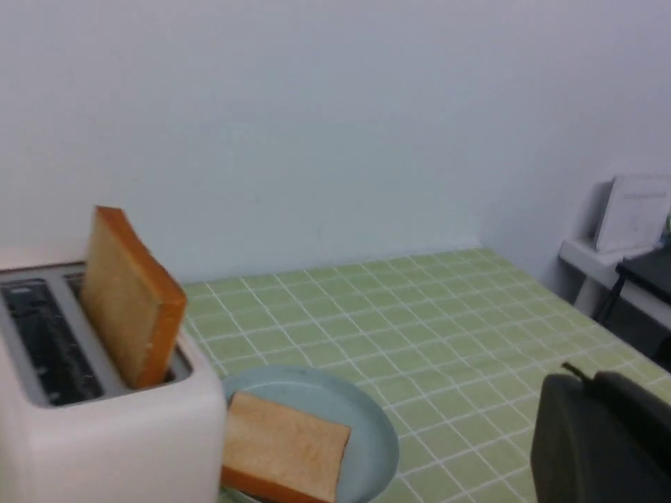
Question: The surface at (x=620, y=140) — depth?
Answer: 114.9 centimetres

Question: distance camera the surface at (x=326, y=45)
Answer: 72.7 centimetres

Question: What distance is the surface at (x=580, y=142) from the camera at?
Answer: 108.8 centimetres

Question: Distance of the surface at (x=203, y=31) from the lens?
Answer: 64.3 centimetres

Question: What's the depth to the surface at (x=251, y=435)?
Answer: 52.8 centimetres

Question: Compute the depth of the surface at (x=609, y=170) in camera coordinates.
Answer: 118.4 centimetres

